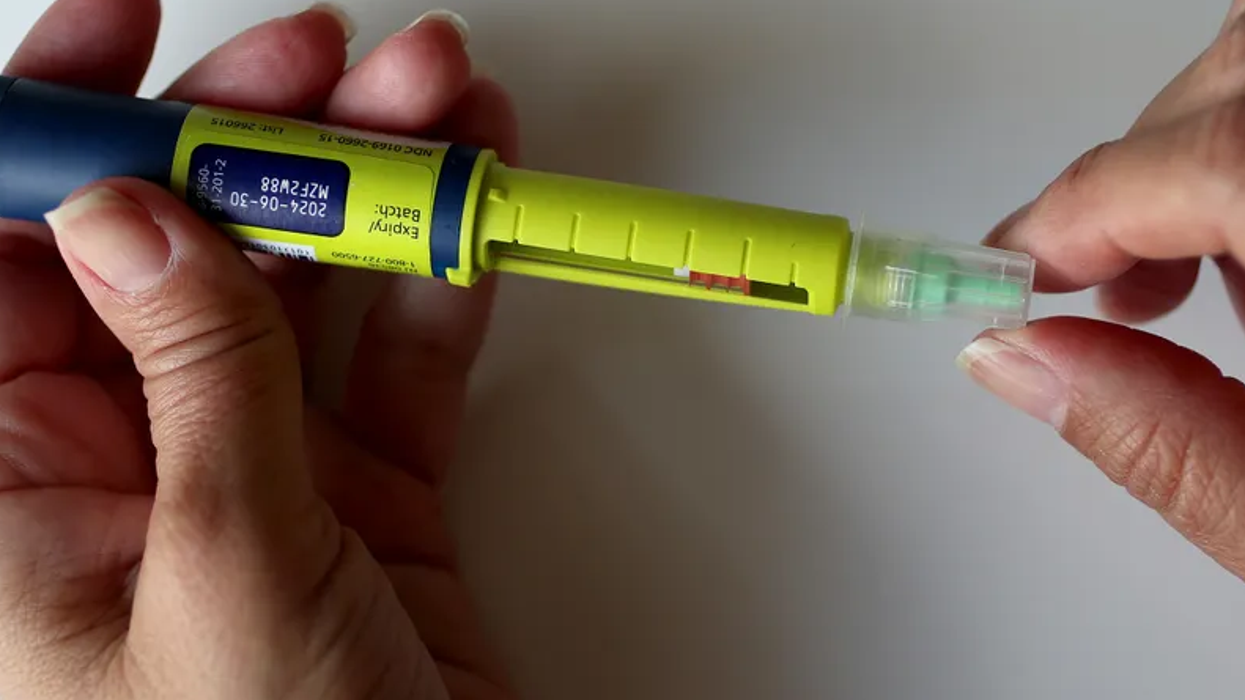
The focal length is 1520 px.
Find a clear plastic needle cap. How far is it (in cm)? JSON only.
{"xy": [935, 280], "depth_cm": 20.4}
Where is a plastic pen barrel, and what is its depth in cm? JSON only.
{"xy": [410, 200], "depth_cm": 20.3}
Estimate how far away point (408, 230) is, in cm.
20.4
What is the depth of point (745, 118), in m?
0.25
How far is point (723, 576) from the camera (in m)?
0.24
